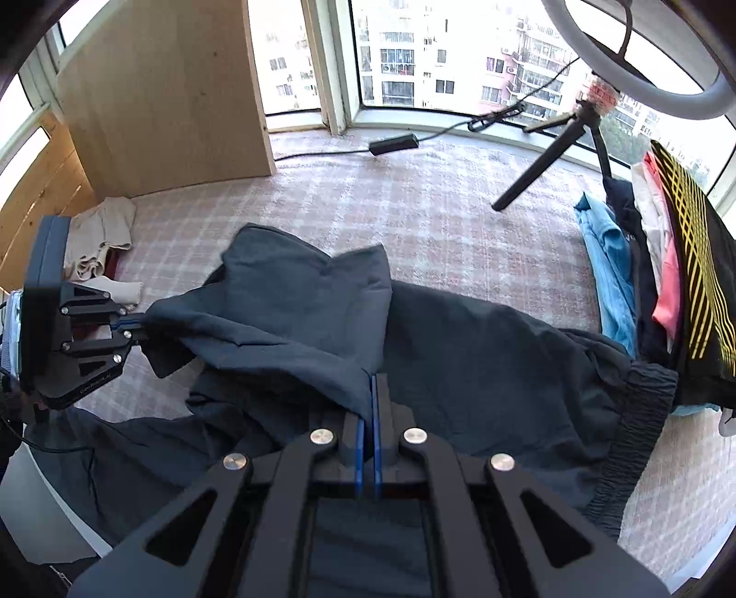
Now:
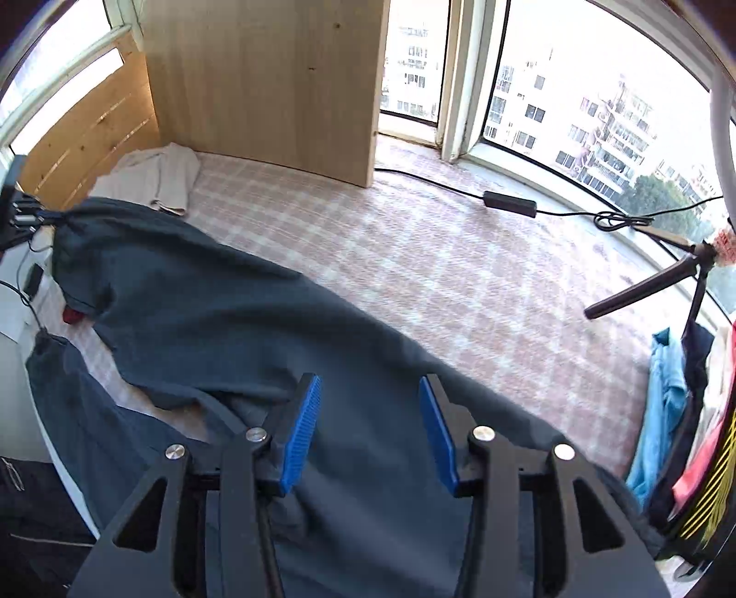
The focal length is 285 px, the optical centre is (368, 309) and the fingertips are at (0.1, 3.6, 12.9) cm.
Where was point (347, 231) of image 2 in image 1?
[260, 210]
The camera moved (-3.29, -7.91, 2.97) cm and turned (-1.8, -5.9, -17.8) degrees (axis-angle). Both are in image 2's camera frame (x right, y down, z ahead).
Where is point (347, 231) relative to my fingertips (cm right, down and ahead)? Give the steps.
Match in image 1: (260, 210)
Lens distortion: too large to triangulate
Depth by eye ≈ 30.1 cm
Right of the camera ≈ -2.2 cm
Down from the camera ≈ -8.5 cm
From the fingertips = (right, down, depth) - fingertips = (-2.2, -8.5, 30.1) - (0.1, 3.6, 12.9) = (-2.3, -12.1, 17.2) cm
Between the fingers? no
